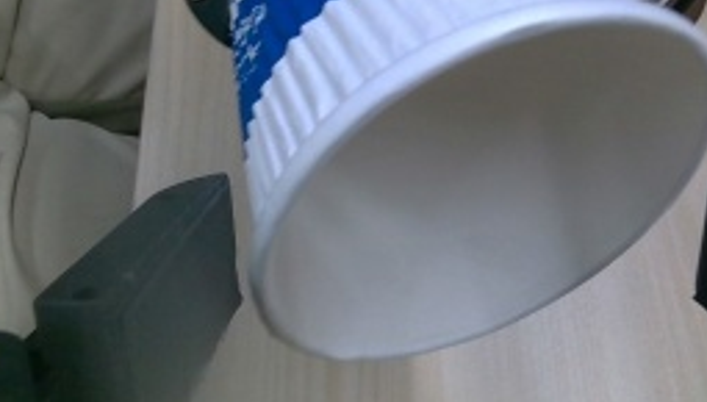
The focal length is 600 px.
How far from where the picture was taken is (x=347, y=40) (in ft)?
0.26

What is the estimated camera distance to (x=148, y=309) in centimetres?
6.8

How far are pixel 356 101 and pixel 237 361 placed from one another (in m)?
0.16

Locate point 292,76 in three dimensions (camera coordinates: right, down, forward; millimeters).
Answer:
(-8, -17, 83)

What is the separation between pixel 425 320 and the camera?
0.408ft

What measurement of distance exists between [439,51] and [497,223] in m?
0.07

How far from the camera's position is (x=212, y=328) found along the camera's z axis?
8.5 centimetres

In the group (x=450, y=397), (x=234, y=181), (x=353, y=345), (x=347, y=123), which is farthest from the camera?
(x=234, y=181)

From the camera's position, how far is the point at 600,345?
0.684 ft

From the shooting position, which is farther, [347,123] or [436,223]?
[436,223]

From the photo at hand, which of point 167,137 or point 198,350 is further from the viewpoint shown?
point 167,137

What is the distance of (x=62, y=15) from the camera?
0.37 meters

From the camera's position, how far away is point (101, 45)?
38.7 centimetres

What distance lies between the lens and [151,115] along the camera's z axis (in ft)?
0.78

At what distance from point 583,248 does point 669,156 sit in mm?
35

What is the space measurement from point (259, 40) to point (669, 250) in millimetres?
187

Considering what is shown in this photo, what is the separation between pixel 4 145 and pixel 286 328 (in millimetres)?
302

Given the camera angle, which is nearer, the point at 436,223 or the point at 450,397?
the point at 436,223

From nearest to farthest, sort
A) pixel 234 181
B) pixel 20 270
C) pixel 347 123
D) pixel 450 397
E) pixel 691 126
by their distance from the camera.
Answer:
pixel 347 123
pixel 691 126
pixel 450 397
pixel 234 181
pixel 20 270

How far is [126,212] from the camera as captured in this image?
1.066ft

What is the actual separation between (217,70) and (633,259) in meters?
0.18

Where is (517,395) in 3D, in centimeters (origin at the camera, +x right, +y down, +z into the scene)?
(5.6, 6.6, 20.4)

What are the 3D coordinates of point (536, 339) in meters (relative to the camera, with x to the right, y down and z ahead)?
(0.065, 0.049, 0.210)
